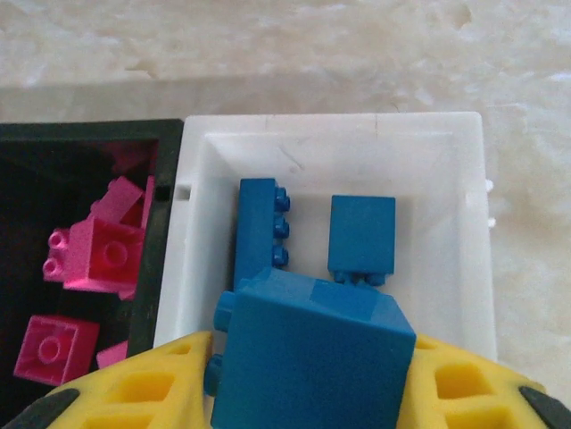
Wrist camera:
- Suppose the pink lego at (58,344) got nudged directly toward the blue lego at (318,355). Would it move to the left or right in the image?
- Right
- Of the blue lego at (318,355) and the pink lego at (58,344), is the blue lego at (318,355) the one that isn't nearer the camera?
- No
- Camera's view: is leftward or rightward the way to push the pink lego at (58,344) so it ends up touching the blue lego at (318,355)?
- Rightward
